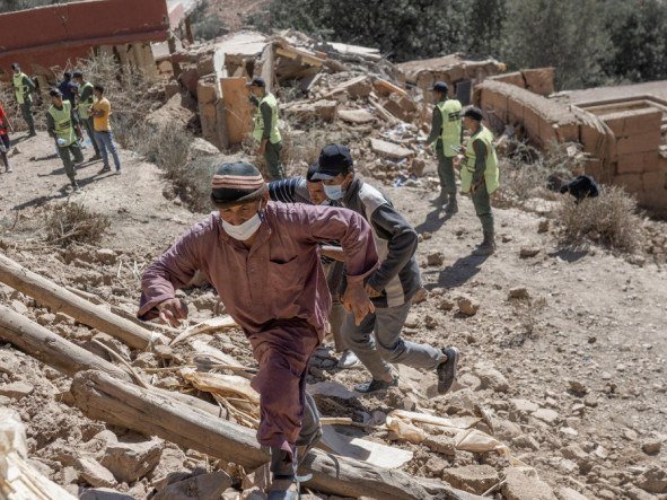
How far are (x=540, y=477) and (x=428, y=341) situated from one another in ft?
6.97

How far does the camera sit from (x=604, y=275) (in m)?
7.83

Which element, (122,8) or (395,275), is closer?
(395,275)

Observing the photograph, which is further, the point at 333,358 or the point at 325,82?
the point at 325,82

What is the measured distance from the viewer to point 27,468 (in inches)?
91.9

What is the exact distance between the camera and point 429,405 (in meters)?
5.17

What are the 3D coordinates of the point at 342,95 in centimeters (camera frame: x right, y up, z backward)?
(16, 276, -1431)

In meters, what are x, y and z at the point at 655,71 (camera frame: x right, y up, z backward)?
(10.91, 6.05, -27.30)

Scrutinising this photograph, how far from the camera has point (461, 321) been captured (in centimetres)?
697

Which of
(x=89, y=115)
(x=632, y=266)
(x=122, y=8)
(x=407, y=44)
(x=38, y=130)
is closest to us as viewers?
(x=632, y=266)

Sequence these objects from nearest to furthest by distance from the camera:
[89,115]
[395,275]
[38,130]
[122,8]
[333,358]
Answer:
[395,275] < [333,358] < [89,115] < [38,130] < [122,8]

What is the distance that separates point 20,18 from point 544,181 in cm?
1014

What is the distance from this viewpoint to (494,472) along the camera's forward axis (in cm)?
410

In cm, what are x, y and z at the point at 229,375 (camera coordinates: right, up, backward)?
(-56, -68, -434)

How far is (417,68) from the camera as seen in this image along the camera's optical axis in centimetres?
1908

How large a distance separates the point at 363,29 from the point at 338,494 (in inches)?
912

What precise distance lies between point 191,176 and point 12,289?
446 centimetres

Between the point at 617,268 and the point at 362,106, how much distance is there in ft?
23.6

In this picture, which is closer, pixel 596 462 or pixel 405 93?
pixel 596 462

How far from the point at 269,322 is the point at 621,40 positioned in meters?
27.4

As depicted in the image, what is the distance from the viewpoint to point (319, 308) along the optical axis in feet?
10.9

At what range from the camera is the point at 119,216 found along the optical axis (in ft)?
26.9

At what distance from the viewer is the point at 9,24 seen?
14.9 meters
